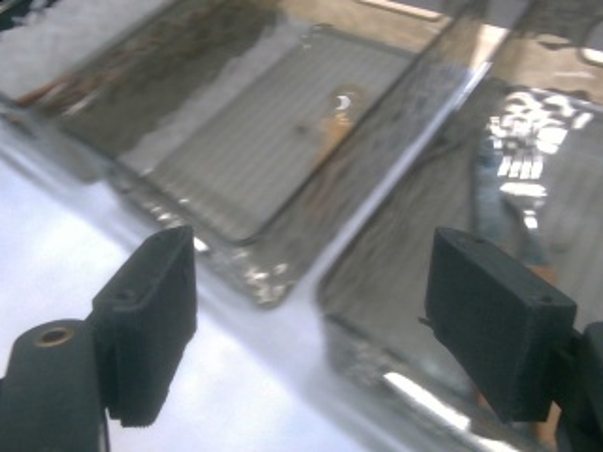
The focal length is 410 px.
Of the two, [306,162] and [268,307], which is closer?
[268,307]

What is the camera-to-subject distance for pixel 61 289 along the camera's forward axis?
0.26 meters

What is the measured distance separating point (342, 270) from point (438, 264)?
72mm

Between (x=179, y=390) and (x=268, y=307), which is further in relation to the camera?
(x=268, y=307)

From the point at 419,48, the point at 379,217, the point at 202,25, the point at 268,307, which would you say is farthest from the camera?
the point at 419,48

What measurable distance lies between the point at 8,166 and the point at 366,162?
29.6cm

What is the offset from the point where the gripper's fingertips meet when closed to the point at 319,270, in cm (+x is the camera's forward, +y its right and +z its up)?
(13.7, 0.9, -2.0)

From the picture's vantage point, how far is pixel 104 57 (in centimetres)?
26.7

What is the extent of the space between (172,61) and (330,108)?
0.420 feet

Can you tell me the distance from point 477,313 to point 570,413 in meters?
0.02

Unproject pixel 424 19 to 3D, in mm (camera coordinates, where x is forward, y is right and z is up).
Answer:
(332, 98, 165)

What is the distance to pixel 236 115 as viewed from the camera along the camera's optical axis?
0.33 metres

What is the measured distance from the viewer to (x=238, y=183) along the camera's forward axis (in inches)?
11.48

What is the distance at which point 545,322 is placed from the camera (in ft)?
0.23

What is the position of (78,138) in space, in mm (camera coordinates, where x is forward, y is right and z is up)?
(222, -126, 49)

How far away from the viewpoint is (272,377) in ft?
0.71

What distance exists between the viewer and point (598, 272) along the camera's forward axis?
0.766 ft

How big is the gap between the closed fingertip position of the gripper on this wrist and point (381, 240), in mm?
93

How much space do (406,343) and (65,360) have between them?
0.19 metres

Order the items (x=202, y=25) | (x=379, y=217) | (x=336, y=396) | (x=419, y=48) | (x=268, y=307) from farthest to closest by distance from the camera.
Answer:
1. (x=419, y=48)
2. (x=202, y=25)
3. (x=268, y=307)
4. (x=336, y=396)
5. (x=379, y=217)

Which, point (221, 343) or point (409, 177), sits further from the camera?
point (221, 343)

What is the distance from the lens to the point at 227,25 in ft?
1.09

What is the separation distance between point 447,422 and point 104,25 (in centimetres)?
45.6

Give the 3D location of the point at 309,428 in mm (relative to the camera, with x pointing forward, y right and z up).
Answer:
(202, 4, -100)

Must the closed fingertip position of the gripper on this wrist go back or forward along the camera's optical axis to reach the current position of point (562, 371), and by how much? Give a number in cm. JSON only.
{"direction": "back", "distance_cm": 4.3}

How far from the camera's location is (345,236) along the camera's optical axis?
260 mm

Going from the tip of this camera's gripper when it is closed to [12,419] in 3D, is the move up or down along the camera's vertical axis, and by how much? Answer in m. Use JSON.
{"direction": "down", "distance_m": 0.017}
